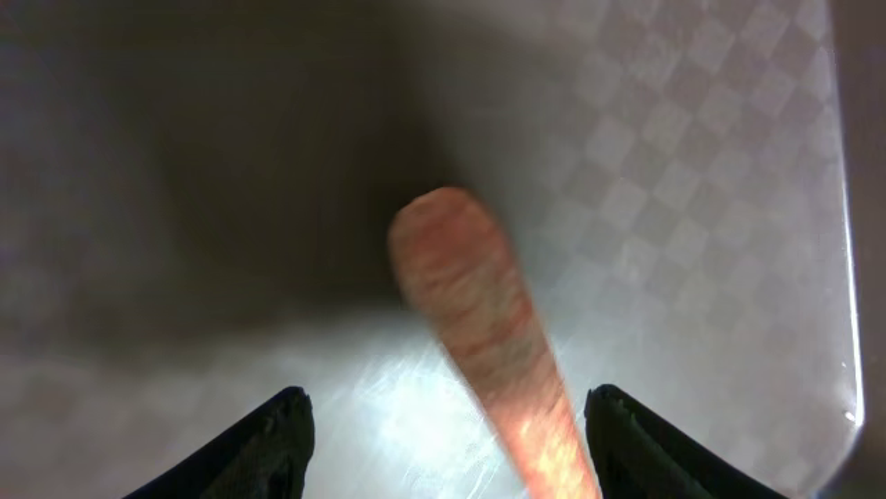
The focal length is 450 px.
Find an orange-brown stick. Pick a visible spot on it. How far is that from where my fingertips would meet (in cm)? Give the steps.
Where the fingertips would meet: at (442, 410), depth ≈ 9.5 cm
Orange-brown stick: at (460, 279), depth ≈ 9.7 cm
Forward = object depth − fingertip depth = 9.7 − 9.5 = 0.2 cm
Right of the fingertips ≈ 0.4 cm
Down from the fingertips ≈ -2.8 cm
Distance = √(forward² + right² + down²) = √(0.2² + 0.4² + (-2.8)²) = 2.8 cm
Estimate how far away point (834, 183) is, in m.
0.139
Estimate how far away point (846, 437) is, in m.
0.157
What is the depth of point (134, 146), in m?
0.104
